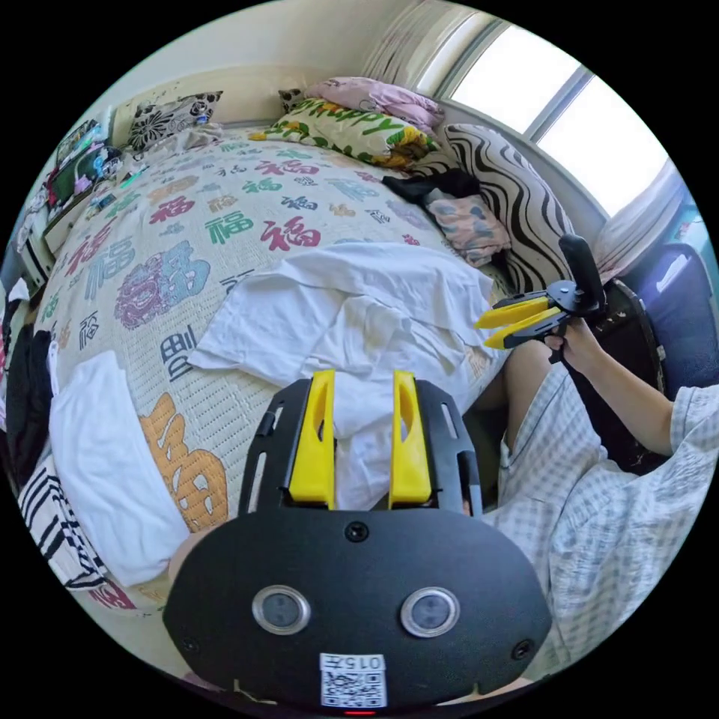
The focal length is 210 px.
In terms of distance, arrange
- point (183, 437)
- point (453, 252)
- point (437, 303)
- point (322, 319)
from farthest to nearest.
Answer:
1. point (453, 252)
2. point (437, 303)
3. point (322, 319)
4. point (183, 437)

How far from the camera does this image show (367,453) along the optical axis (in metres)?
0.243

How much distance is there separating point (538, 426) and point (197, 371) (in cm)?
53.0

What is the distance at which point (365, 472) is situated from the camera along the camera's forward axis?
0.238 meters

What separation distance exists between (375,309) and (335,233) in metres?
0.214

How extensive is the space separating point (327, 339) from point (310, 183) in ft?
1.662

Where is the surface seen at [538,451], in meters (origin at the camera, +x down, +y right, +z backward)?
(0.138, 0.290, -0.254)

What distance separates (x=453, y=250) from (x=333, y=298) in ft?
1.460

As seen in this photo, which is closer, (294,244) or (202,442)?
(202,442)

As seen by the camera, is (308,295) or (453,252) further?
(453,252)

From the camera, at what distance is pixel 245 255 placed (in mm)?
292

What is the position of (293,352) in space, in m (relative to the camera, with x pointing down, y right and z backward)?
(-0.018, -0.085, -0.257)

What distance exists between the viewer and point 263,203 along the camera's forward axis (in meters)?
0.354

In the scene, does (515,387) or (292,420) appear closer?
(292,420)

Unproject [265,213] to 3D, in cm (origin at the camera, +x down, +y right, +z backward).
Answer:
(-31.8, -20.0, -34.1)

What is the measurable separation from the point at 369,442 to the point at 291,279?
24.9cm

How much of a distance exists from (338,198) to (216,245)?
331 millimetres

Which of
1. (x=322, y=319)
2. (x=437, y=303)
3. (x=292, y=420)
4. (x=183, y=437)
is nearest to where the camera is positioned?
(x=292, y=420)

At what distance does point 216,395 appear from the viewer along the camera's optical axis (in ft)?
0.685

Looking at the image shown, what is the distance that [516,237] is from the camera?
459 mm

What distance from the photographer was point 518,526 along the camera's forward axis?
18.2 cm

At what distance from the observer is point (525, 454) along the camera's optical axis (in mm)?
278

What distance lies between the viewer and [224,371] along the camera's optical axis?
22.1 cm
